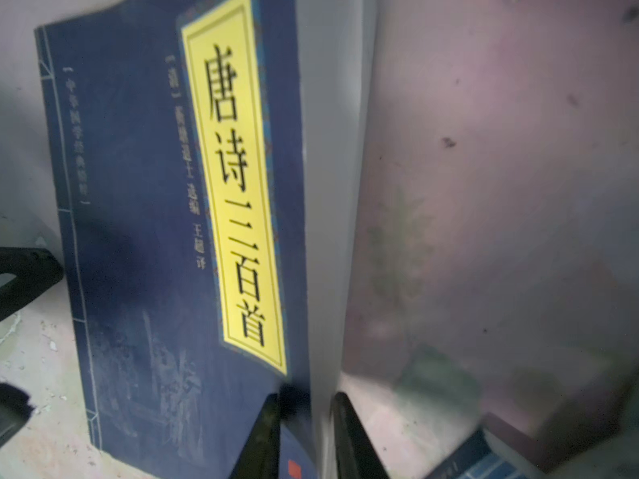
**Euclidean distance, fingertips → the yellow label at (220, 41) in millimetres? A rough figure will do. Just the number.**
107

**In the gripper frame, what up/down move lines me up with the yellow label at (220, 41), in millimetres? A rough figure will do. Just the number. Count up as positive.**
101

